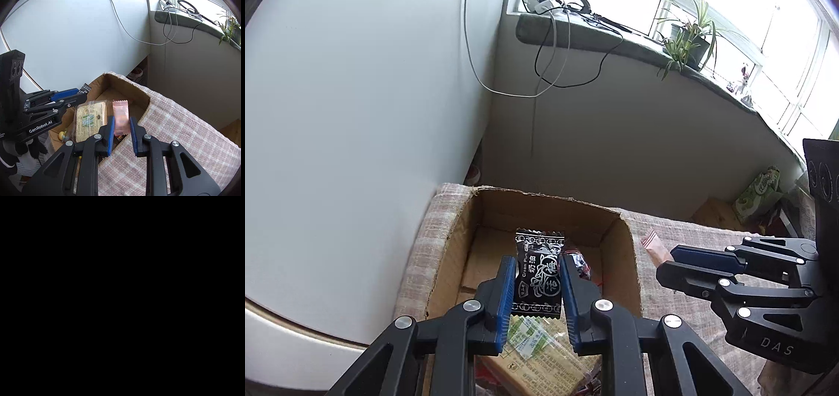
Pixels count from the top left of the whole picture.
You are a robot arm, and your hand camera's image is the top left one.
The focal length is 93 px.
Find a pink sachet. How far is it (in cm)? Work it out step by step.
Location: (120, 115)
Endpoints: (120, 100), (122, 134)
Span in the image = √((122 - 120)² + (134 - 100)²) = 34 px
True span ≈ 4.9 cm
Distance = focal length × true span / span in the image = 93 × 4.9 / 34 = 13.4 cm
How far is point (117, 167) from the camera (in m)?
0.179
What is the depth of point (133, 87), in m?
0.231
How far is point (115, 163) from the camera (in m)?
0.185
